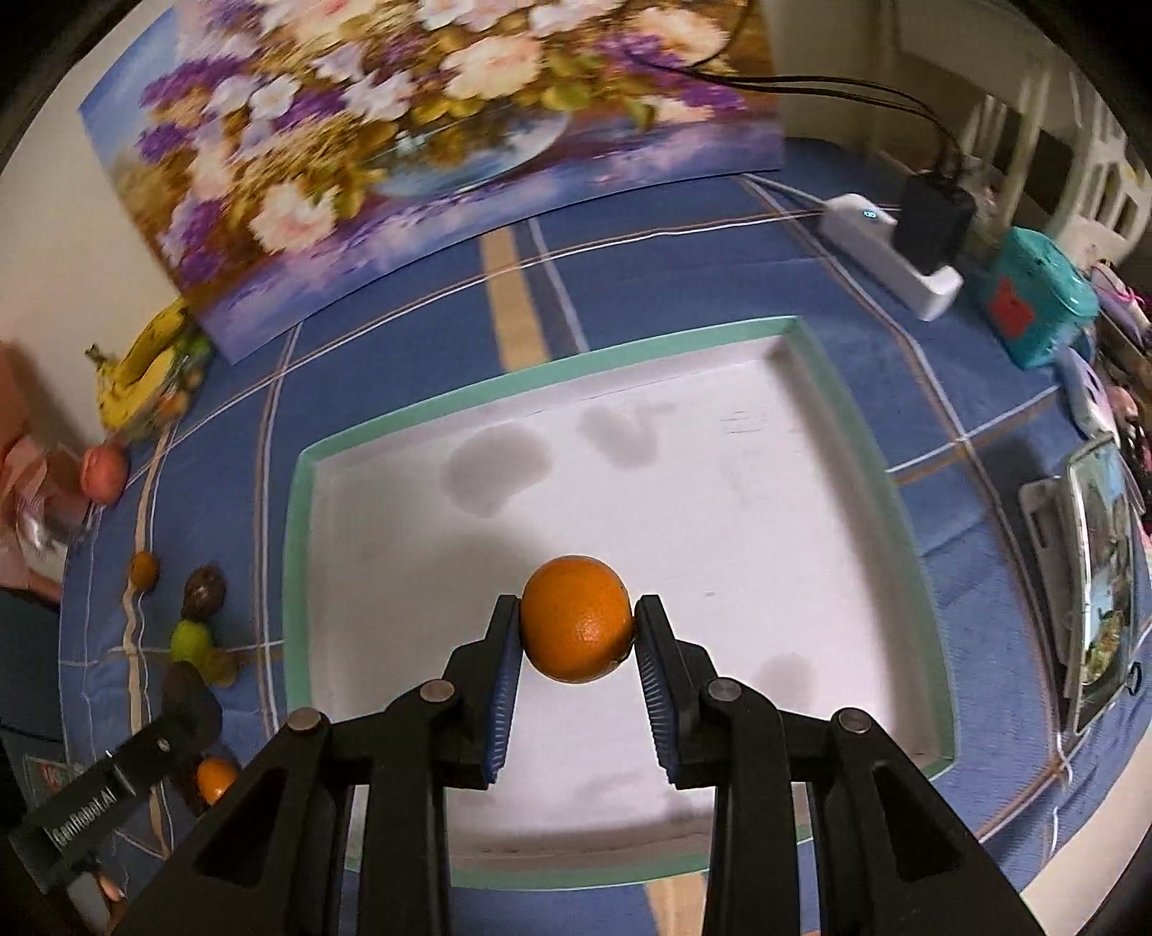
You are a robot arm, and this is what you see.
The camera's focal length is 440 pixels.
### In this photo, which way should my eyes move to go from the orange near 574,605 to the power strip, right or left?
Right.

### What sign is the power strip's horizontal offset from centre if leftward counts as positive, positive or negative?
Negative.

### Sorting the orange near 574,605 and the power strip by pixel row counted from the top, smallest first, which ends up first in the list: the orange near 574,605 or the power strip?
The power strip.

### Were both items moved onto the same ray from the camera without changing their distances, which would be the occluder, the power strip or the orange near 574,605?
The orange.

